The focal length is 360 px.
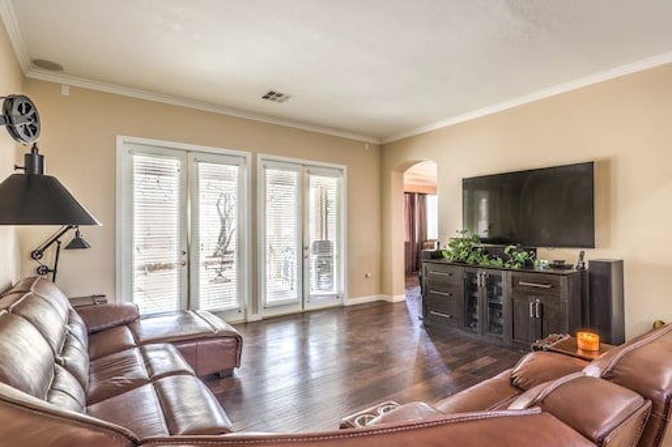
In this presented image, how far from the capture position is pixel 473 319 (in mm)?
4289

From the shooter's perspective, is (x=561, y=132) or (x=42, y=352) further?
(x=561, y=132)

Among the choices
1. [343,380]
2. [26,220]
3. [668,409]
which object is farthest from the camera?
[343,380]

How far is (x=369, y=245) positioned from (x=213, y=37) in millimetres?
4227

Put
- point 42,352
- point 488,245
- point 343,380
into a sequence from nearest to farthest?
point 42,352, point 343,380, point 488,245

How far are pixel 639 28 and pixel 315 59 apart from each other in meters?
2.77

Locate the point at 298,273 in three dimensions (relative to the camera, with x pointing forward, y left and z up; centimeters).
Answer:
(570, 57, -80)

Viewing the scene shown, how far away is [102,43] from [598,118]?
4.95 meters

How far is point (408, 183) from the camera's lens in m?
10.1

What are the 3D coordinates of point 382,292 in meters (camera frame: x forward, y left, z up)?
(6.65, -0.88, -1.29)

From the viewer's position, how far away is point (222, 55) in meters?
3.56

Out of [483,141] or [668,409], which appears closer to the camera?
[668,409]

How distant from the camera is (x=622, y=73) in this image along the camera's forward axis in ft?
11.9

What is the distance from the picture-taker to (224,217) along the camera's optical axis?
5034mm

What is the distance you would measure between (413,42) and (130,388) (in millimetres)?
3331

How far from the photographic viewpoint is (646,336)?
1156mm

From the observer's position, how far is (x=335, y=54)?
3.48 metres

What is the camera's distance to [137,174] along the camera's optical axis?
449 centimetres

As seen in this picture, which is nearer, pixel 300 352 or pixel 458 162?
pixel 300 352

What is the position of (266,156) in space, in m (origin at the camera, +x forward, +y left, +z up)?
(5.41, 1.01, 0.98)

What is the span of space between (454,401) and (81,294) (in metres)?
4.17

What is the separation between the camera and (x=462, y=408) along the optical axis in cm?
160

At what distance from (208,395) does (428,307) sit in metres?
3.42
